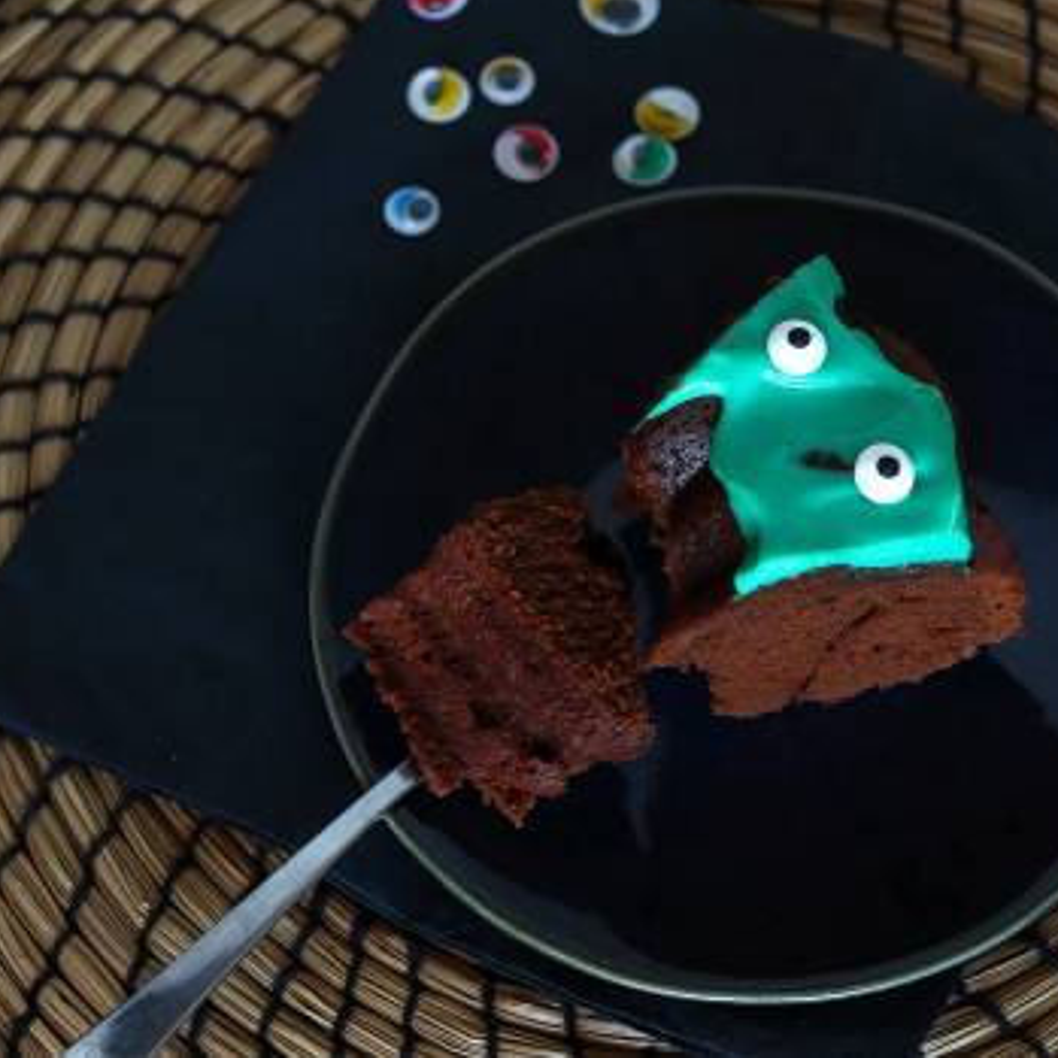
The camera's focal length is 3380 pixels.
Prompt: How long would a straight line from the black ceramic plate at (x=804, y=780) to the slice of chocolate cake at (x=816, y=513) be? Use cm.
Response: 6.7 cm.

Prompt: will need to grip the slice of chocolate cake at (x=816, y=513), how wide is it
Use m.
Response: 0.080 m.

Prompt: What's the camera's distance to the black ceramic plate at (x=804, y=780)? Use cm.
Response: 72.0 cm.

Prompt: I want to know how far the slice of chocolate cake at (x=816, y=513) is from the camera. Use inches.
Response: 27.0 in.

